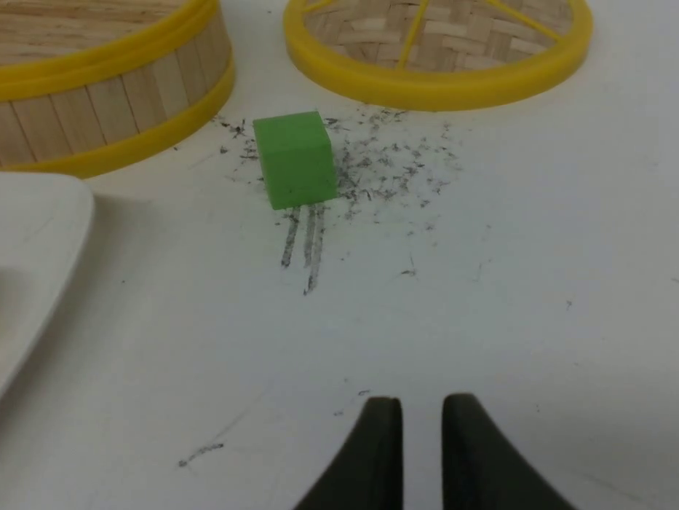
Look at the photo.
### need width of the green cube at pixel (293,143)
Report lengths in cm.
approx. 3.4 cm

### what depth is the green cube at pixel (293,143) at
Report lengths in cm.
approx. 31.9 cm

